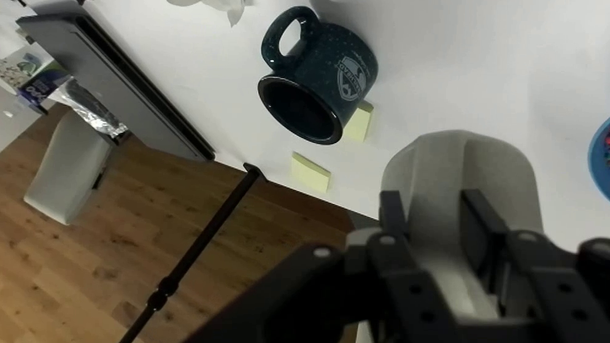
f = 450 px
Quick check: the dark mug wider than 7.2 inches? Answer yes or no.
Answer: no
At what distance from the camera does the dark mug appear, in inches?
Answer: I'd say 17.2 inches.
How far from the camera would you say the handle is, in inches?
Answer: About 17.8 inches from the camera.
